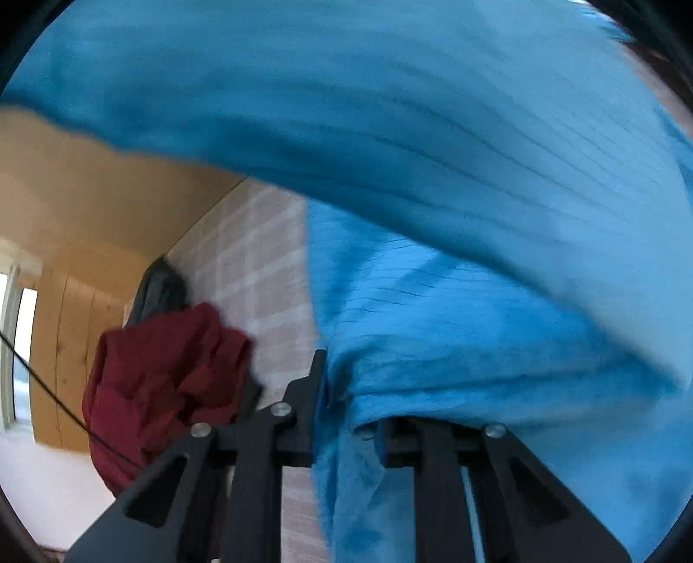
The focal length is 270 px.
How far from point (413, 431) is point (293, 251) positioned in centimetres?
15.0

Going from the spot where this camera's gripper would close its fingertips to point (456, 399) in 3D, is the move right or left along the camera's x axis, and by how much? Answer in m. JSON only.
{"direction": "right", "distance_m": 0.029}

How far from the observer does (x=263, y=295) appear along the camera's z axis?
19.3cm

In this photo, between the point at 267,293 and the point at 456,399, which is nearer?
the point at 456,399

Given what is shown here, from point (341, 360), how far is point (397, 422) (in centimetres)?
3.2

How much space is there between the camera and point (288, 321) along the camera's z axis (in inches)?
6.87

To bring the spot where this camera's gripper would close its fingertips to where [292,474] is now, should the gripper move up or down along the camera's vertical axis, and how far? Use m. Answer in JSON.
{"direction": "down", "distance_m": 0.087}

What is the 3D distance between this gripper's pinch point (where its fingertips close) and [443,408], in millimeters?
70

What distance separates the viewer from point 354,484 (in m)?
0.094

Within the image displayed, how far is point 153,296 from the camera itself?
0.256m

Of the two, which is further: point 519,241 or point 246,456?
point 519,241

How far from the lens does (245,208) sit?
0.240 meters

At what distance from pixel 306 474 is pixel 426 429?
0.405ft

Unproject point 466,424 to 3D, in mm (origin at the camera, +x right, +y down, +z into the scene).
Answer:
(33, 38, 62)

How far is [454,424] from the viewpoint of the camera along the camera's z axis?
6.2 centimetres

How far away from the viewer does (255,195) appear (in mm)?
236

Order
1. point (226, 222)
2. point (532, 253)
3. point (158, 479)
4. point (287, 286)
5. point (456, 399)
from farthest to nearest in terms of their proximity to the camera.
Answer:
point (226, 222), point (287, 286), point (532, 253), point (456, 399), point (158, 479)

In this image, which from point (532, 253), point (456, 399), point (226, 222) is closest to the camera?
point (456, 399)

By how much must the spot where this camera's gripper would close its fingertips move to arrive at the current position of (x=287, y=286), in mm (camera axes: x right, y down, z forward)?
(-42, -39, 52)

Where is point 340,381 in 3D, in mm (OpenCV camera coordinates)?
(-2, 33, 91)

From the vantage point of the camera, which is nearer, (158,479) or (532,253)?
(158,479)

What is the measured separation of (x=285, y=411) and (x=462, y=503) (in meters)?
0.052

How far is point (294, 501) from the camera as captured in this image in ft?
0.445

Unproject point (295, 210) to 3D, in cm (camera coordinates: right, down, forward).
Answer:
(-3.9, -6.1, 19.7)

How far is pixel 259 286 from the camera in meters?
0.198

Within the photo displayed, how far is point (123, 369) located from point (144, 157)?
25.4 cm

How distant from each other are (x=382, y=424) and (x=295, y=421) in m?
0.024
